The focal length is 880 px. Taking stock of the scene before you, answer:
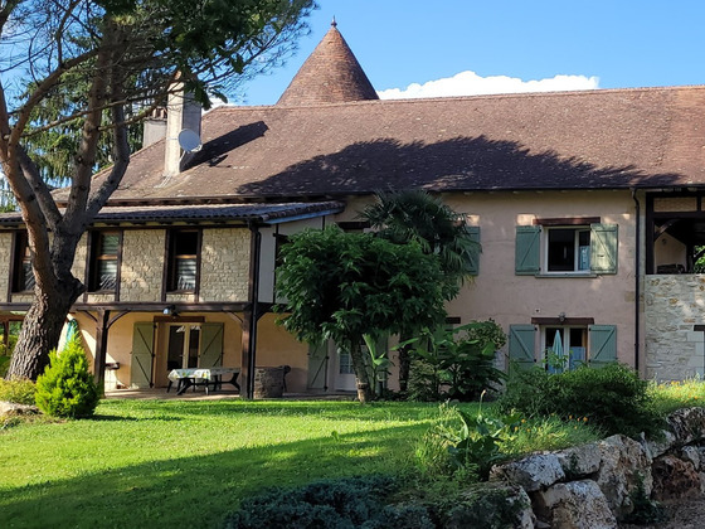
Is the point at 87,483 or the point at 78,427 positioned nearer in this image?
the point at 87,483

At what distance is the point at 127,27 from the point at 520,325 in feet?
33.8

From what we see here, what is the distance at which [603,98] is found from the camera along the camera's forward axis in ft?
73.9

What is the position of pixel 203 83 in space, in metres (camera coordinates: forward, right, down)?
(14.09, -2.35, -2.85)

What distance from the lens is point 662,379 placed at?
18.4 m

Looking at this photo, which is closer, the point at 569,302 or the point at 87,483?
the point at 87,483

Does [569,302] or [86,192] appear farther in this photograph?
[569,302]

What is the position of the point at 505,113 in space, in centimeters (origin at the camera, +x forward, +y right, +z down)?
(2288, 398, -392)

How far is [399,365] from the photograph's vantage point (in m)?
19.2

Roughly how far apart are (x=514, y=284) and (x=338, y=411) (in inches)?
276

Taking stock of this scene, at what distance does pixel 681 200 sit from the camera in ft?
60.8

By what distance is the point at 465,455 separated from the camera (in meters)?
8.02

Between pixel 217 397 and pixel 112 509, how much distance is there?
1167cm

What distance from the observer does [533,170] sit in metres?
19.7

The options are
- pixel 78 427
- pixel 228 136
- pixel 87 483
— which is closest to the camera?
pixel 87 483

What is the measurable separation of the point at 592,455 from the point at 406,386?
9.38m

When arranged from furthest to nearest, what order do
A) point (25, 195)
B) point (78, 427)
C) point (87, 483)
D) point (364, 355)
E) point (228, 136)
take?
point (228, 136) → point (364, 355) → point (25, 195) → point (78, 427) → point (87, 483)

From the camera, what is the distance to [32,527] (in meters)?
6.65

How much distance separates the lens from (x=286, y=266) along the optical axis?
52.4 ft

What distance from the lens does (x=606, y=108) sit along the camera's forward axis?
22.1 meters

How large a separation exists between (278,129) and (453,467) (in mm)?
18106

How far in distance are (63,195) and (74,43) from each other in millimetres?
9688

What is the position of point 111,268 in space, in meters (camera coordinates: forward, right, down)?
(20.01, -5.37, 0.10)
